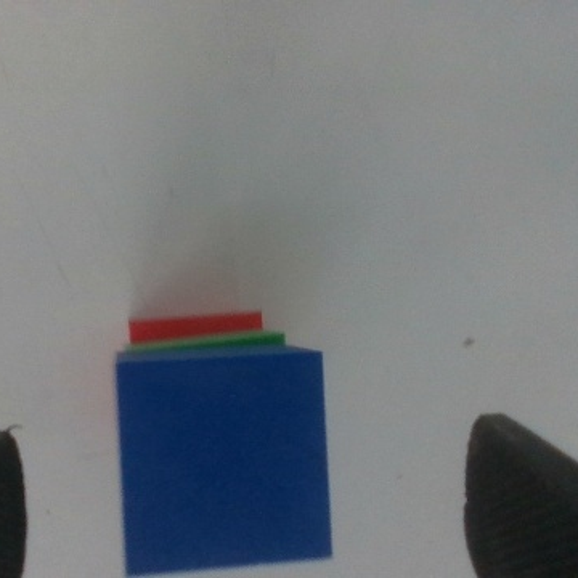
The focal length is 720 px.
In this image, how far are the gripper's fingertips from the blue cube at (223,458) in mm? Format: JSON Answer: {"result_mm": 63}
